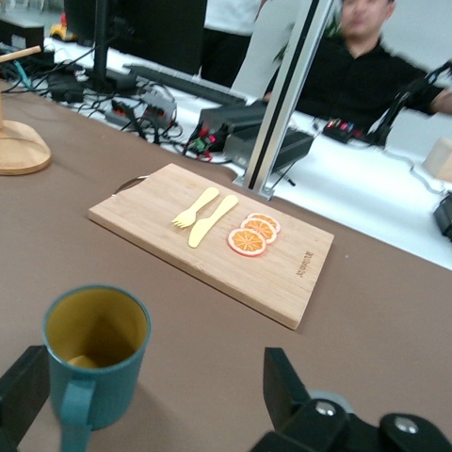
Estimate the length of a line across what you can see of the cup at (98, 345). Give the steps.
True size ≈ 11.8 cm
Endpoints: (92, 285), (107, 425)
Size in the image = √((107 − 92)² + (425 − 285)²) = 141 px
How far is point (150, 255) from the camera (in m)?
0.506
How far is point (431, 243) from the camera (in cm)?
70.5
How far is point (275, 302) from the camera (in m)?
0.454
